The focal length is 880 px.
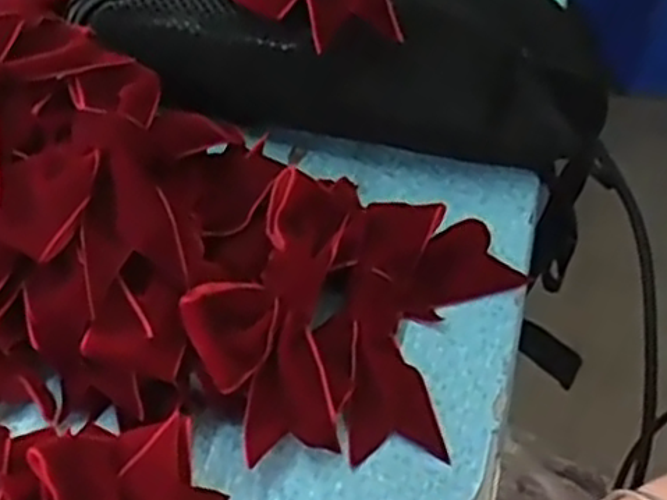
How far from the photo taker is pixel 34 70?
1.219ft

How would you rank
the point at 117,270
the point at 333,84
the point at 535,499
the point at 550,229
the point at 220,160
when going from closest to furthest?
the point at 117,270
the point at 220,160
the point at 333,84
the point at 550,229
the point at 535,499

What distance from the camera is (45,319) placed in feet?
1.104

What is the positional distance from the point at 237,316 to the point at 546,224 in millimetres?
220

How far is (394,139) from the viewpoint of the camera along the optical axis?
459 millimetres

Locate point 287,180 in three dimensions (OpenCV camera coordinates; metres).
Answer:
(-0.020, -0.030, 0.376)

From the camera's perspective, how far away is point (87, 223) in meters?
0.334

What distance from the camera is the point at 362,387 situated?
1.235 ft

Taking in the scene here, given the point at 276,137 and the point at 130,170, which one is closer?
the point at 130,170

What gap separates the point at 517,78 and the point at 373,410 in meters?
0.178

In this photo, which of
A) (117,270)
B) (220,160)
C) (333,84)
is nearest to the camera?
(117,270)

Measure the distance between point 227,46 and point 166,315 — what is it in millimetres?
154

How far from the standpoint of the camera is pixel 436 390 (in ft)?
1.270

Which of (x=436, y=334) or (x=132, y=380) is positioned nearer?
(x=132, y=380)

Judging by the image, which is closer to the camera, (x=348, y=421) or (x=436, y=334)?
(x=348, y=421)

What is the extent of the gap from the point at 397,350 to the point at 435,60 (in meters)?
0.142

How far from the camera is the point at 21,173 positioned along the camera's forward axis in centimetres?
34.2

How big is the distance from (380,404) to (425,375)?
2.8 cm

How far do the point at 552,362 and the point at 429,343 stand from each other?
9.16 inches

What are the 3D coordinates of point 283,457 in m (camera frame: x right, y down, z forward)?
(-0.021, 0.086, 0.360)

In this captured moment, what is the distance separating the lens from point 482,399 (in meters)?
0.386

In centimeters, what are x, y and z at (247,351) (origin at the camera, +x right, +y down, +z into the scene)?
(-3.4, 4.0, 34.6)

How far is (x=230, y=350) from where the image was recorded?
0.338 meters
